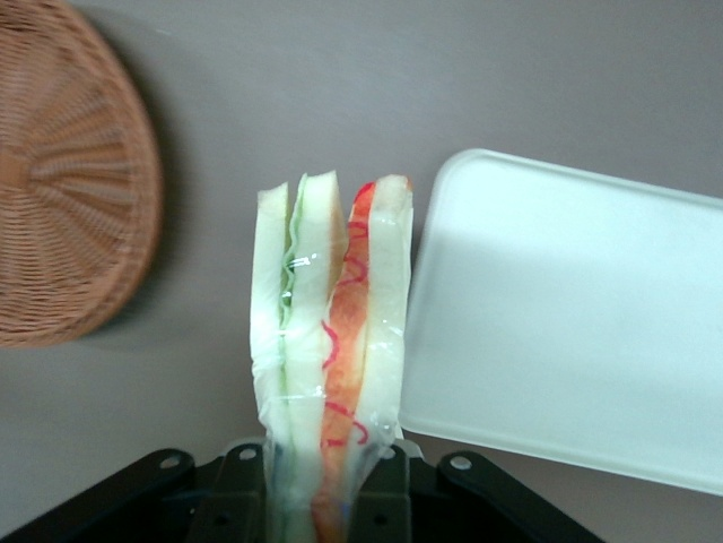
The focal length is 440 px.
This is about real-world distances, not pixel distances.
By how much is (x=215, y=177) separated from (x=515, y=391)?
33.5 cm

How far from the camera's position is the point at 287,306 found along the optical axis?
0.394 ft

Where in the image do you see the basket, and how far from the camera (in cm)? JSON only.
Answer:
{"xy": [68, 191], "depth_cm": 36.9}

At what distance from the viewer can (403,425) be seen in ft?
1.401

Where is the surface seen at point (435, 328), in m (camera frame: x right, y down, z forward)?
(0.065, 0.047, 0.401)

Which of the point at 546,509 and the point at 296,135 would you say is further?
the point at 296,135

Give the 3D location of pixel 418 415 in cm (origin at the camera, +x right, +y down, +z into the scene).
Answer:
(5.2, 13.4, 42.4)

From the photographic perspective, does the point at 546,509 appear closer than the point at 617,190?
Yes

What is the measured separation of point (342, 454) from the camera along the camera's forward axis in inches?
4.34

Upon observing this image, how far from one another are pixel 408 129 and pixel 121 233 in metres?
0.261

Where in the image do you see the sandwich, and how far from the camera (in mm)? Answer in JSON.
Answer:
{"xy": [328, 339], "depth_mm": 117}

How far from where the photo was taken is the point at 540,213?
0.368 metres

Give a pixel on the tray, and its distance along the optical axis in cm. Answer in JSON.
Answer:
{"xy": [565, 328], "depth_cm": 39.4}

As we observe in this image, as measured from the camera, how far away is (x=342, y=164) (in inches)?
14.44

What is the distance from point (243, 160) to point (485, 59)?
0.211 m

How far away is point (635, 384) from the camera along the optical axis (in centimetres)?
40.4

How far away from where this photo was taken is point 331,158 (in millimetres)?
366

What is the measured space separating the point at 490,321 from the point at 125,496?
1.124 ft

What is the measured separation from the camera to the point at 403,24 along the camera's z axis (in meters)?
0.336

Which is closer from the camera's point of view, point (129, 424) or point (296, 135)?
point (296, 135)
